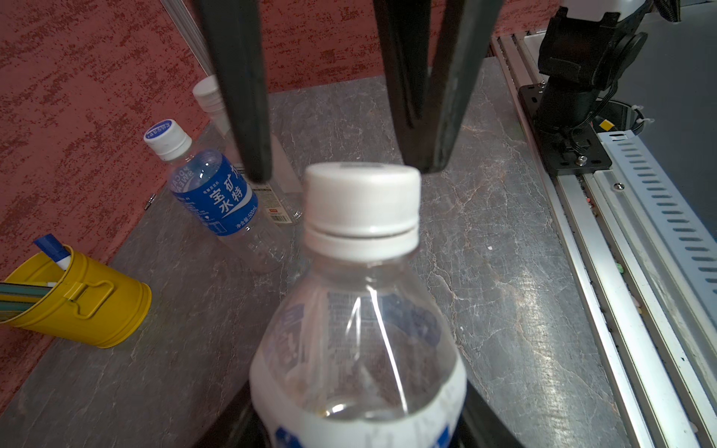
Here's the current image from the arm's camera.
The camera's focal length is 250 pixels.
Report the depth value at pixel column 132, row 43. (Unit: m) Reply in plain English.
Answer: Pixel column 132, row 43 is at a depth of 0.531 m.
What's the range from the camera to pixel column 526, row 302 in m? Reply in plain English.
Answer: Pixel column 526, row 302 sits 0.271 m from the camera.
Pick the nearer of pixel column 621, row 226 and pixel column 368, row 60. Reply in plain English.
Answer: In the depth comparison of pixel column 621, row 226 and pixel column 368, row 60, the closer one is pixel column 621, row 226.
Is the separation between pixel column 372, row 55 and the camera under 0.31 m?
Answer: no
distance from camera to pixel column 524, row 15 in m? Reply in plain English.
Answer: Along the camera's viewing axis, pixel column 524, row 15 is 0.552 m out.
